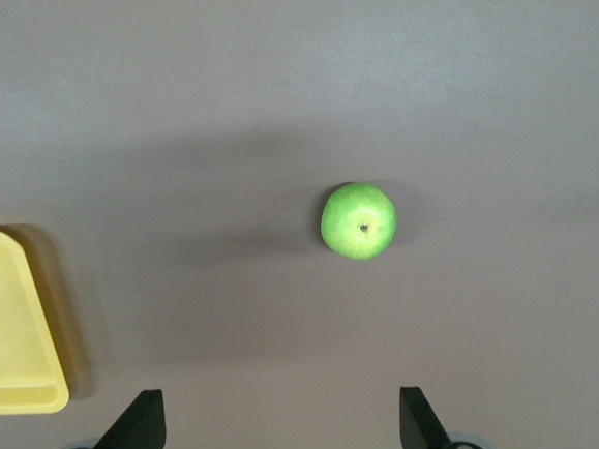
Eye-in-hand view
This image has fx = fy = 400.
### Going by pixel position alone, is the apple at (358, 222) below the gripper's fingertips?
no

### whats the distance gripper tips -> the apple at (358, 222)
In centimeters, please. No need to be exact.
26 centimeters

